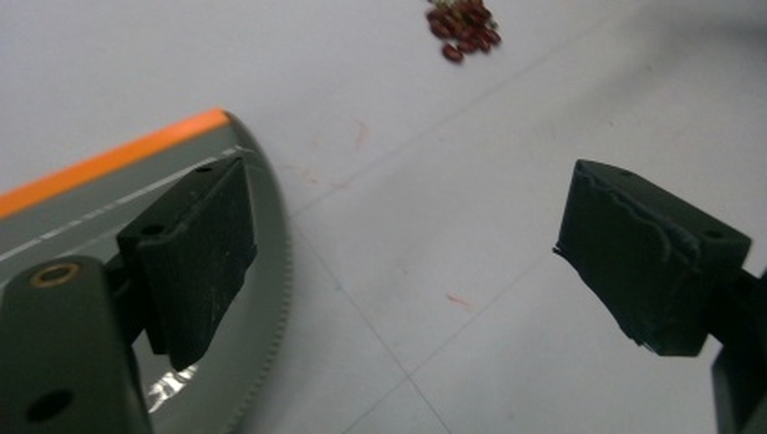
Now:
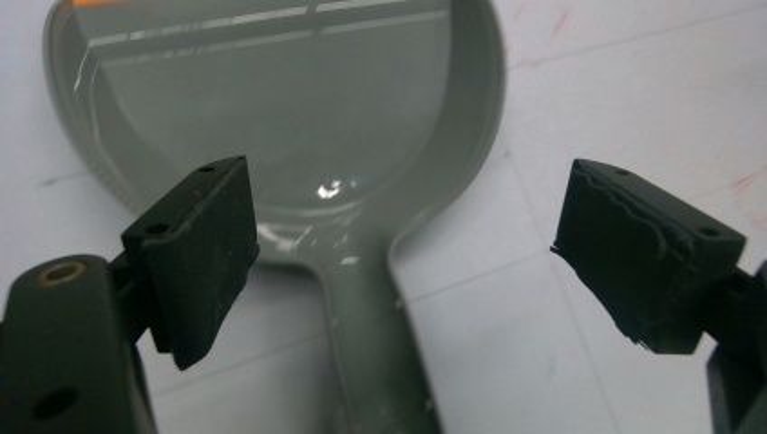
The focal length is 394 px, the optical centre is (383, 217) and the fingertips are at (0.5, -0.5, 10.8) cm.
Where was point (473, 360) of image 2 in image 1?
out of view
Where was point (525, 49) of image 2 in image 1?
[332, 174]
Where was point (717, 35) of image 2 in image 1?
[510, 99]
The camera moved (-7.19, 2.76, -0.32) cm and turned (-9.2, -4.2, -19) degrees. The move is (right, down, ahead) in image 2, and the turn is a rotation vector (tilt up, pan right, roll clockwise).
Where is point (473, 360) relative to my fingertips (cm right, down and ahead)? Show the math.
Same point in image 1: out of view, so can't triangulate
Depth: about 16.7 cm
Right of the camera = (x - centre x) * depth / focal length = (473 - 383) * 16.7 / 394 = 3.8 cm
Down from the camera = (y - centre y) * depth / focal length = (360 - 217) * 16.7 / 394 = 6.1 cm
Offset = (right, down, depth) - fingertips = (3.8, 6.1, 16.7) - (0.5, -0.5, 10.8) = (3.3, 6.6, 5.9) cm
Is that point where the fingertips would close? no
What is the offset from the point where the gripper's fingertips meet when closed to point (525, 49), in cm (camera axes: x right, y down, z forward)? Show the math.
Same point in image 1: (332, 174)
Lens distortion: small
With the camera's turn undone = (332, 174) rotated by (9.2, 4.2, 19) degrees = (387, 100)
Disparity in x = 387 - 525 = -138 px
Pixels from centre = 387 - 383 = 4 px
Depth = (focal length * move right - pixels from centre * move ahead) / disparity = (394 * (-7.19) - 4 * (-0.32)) / (-138) = (-2832.86 - (-1.28)) / (-138) = -2831.58 / (-138) = 20.5 cm
Right of the camera = (x - centre x) * depth / focal length = (525 - 383) * 20.5 / 394 = 7.4 cm
Down from the camera = (y - centre y) * depth / focal length = (49 - 217) * 20.5 / 394 = -8.7 cm
Offset = (right, down, depth) - fingertips = (7.4, -8.7, 20.5) - (0.5, -0.5, 10.8) = (6.9, -8.2, 9.7) cm
Is that point where the fingertips would close? no
